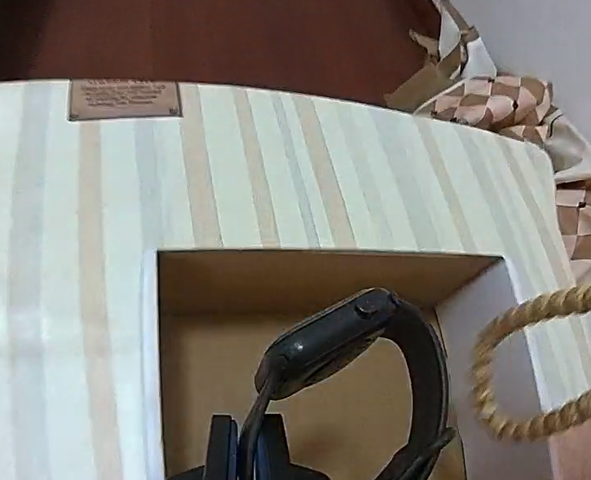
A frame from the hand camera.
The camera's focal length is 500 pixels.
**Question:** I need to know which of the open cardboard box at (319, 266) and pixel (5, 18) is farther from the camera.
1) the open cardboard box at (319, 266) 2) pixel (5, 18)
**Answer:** 2

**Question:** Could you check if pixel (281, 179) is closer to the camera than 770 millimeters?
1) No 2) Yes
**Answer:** 2

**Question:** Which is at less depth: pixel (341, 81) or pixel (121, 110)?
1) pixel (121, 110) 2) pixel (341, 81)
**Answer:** 1

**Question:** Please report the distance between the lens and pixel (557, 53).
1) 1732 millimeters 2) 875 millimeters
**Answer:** 2

